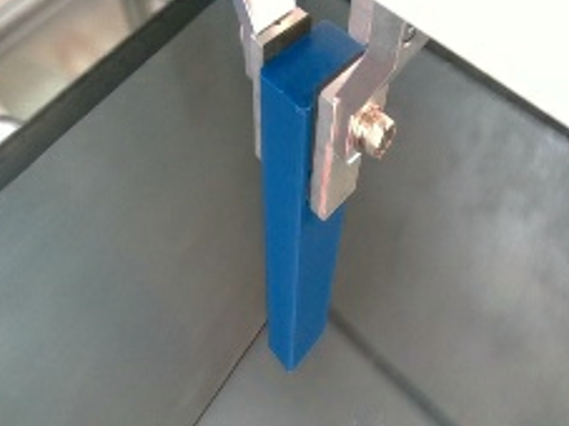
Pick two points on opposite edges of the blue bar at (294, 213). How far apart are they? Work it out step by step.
Actual span ≈ 15.0 cm
Edge pixels: (278, 355), (315, 27)
Span in pixels = √((315 − 278)² + (355 − 27)²) = 330 px
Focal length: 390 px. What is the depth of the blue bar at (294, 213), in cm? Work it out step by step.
Depth = focal length × actual span / span in pixels = 390 × 15.0 / 330 = 17.7 cm
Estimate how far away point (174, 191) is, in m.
0.328
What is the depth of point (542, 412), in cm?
31.9
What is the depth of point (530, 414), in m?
0.323
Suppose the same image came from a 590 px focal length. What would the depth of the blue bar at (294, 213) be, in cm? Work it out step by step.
Depth = focal length × actual span / span in pixels = 590 × 15.0 / 330 = 26.8 cm
